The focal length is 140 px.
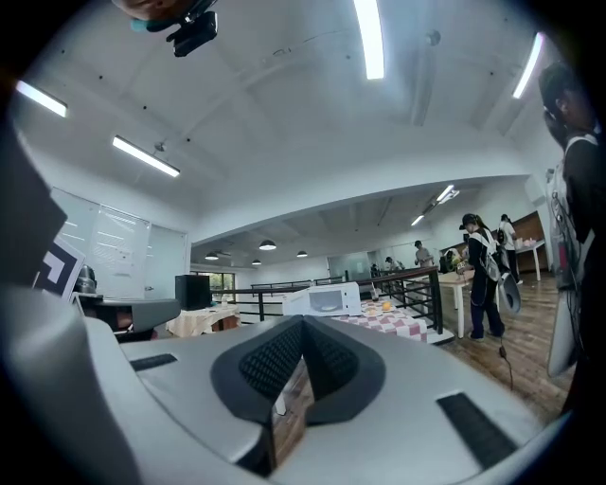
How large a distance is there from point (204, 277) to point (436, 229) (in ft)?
20.97

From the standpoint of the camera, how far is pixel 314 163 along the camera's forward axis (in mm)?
2157

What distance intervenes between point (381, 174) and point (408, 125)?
4.042 feet

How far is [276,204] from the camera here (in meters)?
2.29

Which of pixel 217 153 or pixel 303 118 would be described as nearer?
pixel 303 118

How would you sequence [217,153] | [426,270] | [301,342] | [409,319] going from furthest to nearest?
[217,153] > [426,270] > [409,319] > [301,342]

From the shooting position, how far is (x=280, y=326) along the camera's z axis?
0.08 m

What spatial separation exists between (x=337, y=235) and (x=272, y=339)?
517.1cm

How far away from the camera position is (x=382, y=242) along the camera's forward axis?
4642 mm

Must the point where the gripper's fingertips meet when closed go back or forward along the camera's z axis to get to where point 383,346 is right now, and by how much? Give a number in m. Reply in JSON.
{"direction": "back", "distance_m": 0.052}

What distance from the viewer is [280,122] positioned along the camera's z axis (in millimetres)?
1935

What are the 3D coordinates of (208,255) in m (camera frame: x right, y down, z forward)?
(-3.561, 0.547, 4.820)

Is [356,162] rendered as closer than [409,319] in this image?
No

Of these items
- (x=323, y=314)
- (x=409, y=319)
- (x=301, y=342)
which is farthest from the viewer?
(x=323, y=314)

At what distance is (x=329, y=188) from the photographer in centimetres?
202.5

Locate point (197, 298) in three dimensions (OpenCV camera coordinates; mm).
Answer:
(-1407, 774, 1574)

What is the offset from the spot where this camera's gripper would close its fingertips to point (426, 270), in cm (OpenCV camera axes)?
(155.0, 31.8, 133.6)

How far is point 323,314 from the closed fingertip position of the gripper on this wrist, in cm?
114.8

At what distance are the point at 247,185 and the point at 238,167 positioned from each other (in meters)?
0.60

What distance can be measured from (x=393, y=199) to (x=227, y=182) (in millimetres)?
4261

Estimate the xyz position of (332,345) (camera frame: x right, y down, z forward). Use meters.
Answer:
(0.017, 0.059, 0.070)

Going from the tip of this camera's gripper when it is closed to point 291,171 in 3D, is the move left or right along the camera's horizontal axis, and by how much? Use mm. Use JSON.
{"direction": "left", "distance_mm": 195}

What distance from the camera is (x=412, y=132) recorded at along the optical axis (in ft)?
5.51

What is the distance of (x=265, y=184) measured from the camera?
242.8 cm

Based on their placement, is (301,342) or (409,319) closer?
(301,342)

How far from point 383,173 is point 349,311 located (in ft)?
6.16

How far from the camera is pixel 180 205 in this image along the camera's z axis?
2712mm
